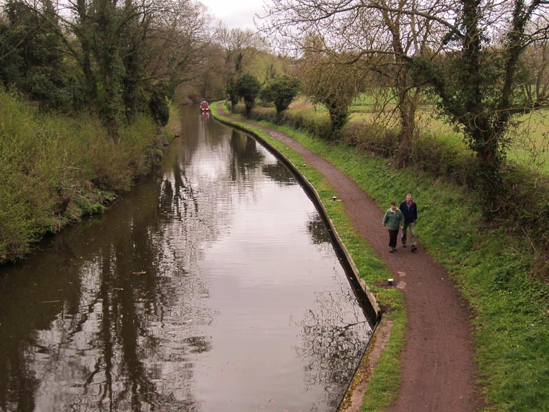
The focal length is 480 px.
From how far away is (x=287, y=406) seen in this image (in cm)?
795

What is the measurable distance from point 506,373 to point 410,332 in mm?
1980

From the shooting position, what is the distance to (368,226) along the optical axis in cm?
1662

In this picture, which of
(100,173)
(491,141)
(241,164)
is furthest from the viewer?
(241,164)

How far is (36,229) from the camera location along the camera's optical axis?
1460 cm

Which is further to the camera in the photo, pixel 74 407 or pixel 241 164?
pixel 241 164

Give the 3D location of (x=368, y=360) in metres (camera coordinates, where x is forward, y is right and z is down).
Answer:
(8.63, 1.70, 2.79)

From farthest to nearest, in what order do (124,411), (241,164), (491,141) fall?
1. (241,164)
2. (491,141)
3. (124,411)

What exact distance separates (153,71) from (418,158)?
22.7 metres

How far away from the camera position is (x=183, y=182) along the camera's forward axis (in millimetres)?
26438

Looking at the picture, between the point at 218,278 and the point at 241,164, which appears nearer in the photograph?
the point at 218,278

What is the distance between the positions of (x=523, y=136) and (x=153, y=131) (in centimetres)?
2539

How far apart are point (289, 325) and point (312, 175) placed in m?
16.0

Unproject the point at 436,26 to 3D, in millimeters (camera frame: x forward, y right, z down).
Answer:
(15656, 5336, -5900)

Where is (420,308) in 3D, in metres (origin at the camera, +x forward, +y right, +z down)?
(10.35, 3.17, 2.23)

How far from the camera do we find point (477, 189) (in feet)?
46.7

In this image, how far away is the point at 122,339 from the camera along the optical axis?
10203 mm

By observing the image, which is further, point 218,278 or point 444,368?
point 218,278

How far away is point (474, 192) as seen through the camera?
1470cm

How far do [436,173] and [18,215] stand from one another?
14.4 metres

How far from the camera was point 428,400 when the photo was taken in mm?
7289

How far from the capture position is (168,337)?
10242 millimetres

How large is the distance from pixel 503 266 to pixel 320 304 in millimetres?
4316
